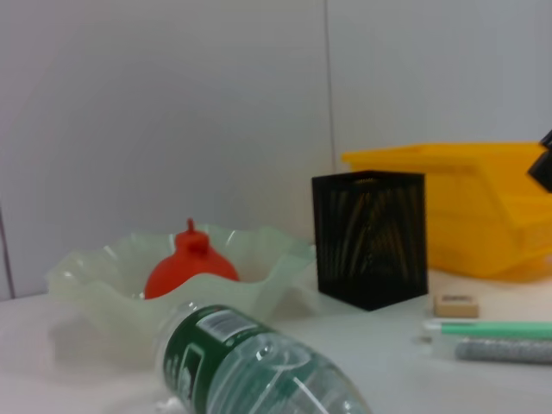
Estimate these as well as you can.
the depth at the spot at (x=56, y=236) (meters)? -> Approximately 0.55 meters.
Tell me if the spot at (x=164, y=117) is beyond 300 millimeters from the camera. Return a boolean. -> True
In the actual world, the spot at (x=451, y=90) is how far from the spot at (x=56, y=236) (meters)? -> roughly 0.56 meters
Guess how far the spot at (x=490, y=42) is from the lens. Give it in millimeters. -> Depth: 775 millimeters.
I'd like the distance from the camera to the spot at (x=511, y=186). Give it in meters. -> I'd estimate 0.58 meters.
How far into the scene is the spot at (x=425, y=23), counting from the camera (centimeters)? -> It's about 73 centimeters away.
